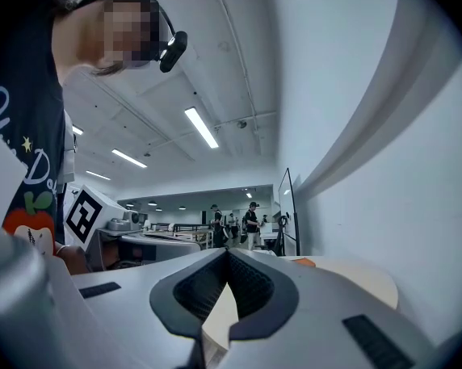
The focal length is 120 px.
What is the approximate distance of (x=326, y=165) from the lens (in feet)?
2.852

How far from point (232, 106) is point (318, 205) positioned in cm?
230.9

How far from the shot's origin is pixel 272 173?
3.532 metres

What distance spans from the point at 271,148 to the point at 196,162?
2605 millimetres

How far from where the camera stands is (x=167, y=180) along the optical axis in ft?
14.457

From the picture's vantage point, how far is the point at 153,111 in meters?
2.251

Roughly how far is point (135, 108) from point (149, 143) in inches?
59.20

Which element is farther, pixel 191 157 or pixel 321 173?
pixel 191 157

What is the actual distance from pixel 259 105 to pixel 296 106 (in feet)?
3.854

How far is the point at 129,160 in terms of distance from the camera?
114.24 inches

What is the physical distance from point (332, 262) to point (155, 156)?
17.179ft

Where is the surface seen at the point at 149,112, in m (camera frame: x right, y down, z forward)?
(-1.856, -1.665, 2.270)

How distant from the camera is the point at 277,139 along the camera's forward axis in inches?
102.59

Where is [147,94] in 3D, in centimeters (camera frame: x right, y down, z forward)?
(-164.7, -180.8, 184.4)

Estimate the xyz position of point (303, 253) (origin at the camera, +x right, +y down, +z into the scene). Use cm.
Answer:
(123.9, 116.7, 174.3)

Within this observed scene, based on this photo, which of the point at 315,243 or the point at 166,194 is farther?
the point at 166,194

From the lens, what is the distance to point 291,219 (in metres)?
1.409

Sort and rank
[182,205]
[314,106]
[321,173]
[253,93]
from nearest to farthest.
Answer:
[314,106], [321,173], [253,93], [182,205]

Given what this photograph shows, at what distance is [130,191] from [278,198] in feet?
20.606

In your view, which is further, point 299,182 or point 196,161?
point 196,161

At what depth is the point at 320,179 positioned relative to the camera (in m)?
1.123

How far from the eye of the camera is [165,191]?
14.126 ft

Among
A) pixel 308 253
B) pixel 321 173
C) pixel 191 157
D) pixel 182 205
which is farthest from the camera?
pixel 182 205
